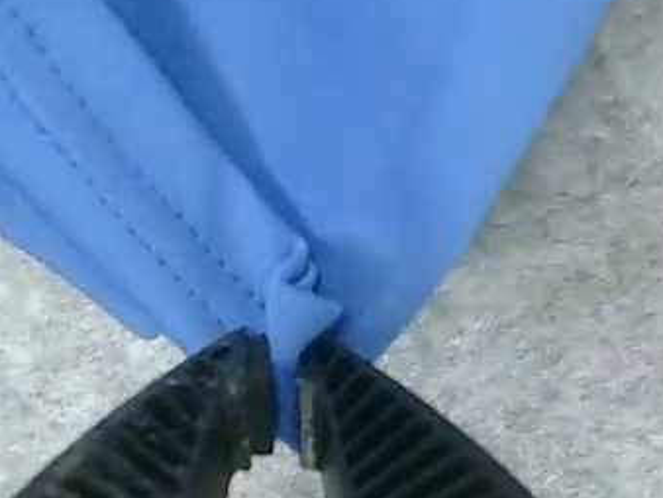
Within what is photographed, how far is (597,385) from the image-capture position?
18.4cm

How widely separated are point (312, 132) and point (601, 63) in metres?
0.051

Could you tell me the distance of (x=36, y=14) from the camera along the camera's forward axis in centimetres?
14.7

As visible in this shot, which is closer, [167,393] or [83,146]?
[167,393]

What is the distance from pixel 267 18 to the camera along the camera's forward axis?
0.483 ft

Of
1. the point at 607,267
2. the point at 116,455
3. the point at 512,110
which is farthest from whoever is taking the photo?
the point at 607,267

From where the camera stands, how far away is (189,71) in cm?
15.1

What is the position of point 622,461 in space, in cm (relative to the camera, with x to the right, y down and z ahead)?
(6.3, 4.6, 19.3)

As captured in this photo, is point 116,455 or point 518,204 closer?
point 116,455

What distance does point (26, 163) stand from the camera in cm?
15.4

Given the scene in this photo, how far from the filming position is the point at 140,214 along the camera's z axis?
0.515 ft

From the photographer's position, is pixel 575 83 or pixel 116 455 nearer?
pixel 116 455

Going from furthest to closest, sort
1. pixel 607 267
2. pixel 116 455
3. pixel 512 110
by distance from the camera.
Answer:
pixel 607 267 → pixel 512 110 → pixel 116 455

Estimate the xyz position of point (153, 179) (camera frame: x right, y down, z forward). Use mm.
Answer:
(-31, -12, 157)

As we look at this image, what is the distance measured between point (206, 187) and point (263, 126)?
0.048ft

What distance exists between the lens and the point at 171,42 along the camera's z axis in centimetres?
14.9

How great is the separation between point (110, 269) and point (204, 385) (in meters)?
0.049

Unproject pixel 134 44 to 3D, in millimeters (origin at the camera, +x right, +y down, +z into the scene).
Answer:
(-33, -34, 148)

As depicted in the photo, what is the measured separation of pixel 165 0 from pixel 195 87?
0.049ft

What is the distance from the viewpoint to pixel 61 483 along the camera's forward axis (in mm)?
98

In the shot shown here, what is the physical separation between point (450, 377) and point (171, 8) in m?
0.092

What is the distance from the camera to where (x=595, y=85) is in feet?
0.512
